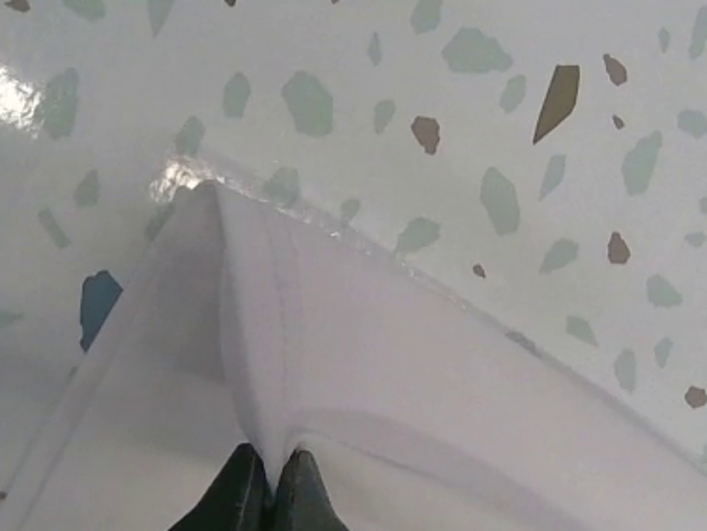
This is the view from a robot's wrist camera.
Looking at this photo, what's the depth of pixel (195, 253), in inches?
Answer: Maybe 7.6 in.
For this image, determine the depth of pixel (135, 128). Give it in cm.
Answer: Roughly 18.6 cm from the viewpoint.
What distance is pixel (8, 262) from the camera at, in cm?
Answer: 17.6 cm from the camera.
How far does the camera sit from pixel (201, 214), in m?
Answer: It's about 0.193 m away.
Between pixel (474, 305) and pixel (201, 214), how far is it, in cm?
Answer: The distance is about 8.8 cm.
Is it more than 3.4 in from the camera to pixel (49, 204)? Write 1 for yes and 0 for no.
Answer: 1
